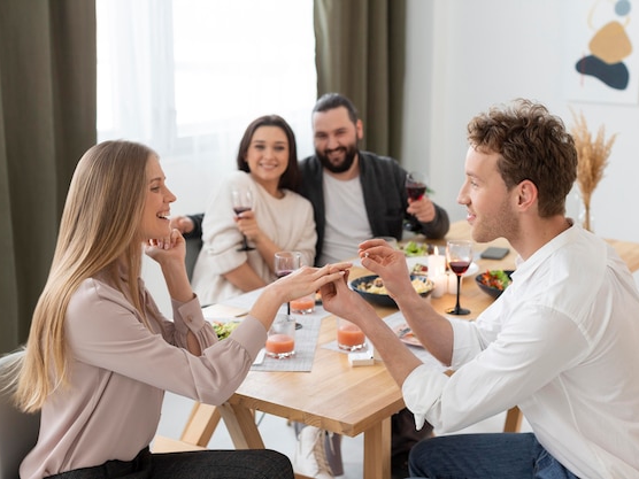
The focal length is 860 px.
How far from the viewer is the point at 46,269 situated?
3505 millimetres

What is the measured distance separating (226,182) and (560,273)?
1.88 m

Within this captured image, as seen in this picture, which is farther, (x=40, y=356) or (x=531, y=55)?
(x=531, y=55)

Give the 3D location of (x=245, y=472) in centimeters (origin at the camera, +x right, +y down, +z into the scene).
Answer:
(-17, 53, 196)

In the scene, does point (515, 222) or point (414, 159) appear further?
point (414, 159)

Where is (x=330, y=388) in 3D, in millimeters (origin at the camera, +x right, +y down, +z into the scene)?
(26, 355, 2047)

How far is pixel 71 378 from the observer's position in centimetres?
182

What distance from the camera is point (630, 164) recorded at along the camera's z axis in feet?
16.4

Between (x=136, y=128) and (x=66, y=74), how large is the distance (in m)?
0.57

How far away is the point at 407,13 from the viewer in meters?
5.53

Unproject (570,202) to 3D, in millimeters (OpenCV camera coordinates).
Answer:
(1537, -225, 5257)

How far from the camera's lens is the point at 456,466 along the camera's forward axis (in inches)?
83.7

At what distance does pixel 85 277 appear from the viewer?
6.05 feet

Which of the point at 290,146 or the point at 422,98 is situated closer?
the point at 290,146

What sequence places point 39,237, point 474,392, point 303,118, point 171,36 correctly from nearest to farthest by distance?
point 474,392 < point 39,237 < point 171,36 < point 303,118

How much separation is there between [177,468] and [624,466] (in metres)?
0.98

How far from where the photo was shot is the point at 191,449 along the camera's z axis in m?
2.17

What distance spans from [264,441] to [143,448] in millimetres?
1535

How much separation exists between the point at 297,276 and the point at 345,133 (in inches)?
67.8

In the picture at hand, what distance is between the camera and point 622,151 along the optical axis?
16.5ft

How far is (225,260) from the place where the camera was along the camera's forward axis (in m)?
3.27

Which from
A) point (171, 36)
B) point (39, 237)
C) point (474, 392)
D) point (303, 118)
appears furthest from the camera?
point (303, 118)

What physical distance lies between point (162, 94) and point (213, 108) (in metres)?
0.36
